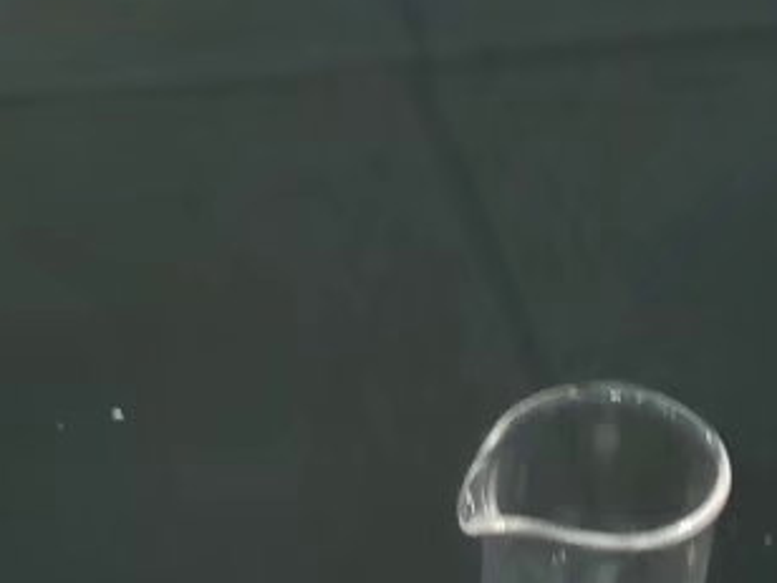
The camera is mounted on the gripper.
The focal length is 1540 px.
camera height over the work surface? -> 12.1 in
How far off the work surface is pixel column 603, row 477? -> 2.1 in
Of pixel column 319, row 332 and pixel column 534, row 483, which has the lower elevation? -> pixel column 319, row 332
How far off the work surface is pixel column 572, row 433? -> 2.5 in
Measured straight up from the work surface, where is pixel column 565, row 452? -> 2.3 in
